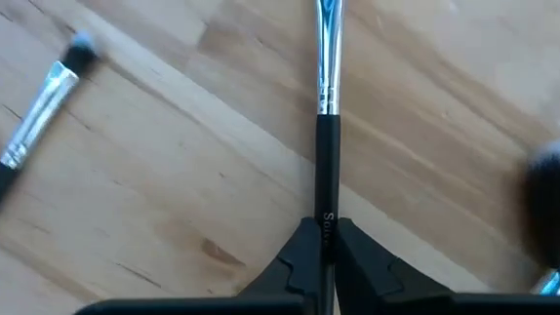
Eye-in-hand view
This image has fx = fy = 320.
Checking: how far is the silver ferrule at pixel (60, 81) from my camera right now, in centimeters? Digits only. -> 10.1
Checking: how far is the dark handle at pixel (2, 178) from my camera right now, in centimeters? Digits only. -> 10.6
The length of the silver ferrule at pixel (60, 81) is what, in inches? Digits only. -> 1.5
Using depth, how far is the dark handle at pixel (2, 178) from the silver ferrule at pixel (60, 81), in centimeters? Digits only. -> 3.9
